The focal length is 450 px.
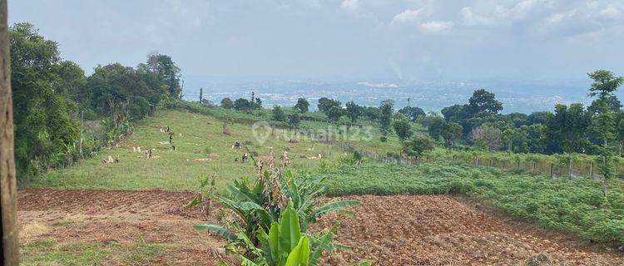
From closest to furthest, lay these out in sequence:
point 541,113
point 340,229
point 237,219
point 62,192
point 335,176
point 237,219, point 340,229, point 62,192, point 335,176, point 541,113

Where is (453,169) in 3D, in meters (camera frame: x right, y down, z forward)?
(7.83, 2.04, 24.66)

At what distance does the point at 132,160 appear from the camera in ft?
82.7

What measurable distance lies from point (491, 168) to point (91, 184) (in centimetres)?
2102

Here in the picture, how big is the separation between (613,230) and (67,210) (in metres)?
15.2

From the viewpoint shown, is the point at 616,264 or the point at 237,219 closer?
the point at 237,219

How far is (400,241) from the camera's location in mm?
11188

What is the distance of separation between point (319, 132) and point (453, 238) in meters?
38.2

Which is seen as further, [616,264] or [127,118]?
[127,118]

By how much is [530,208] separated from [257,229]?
11.5 meters

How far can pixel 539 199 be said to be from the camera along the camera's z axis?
15.6 m

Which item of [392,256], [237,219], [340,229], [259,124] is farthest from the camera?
[259,124]

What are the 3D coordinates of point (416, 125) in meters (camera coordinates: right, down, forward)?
(16.24, -1.23, 69.50)

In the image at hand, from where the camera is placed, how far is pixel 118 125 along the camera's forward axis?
36.0 m

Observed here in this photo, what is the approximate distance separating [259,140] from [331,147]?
6585 millimetres

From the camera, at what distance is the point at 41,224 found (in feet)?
34.7

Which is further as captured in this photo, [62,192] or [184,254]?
[62,192]

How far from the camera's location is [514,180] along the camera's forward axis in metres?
20.4

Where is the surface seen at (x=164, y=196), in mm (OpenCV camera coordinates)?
(-5398, 2326, 16328)

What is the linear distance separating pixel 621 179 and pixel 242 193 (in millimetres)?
22549

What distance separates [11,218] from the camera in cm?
305

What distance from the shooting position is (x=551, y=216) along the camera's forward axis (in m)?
13.7

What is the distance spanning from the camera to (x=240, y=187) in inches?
267
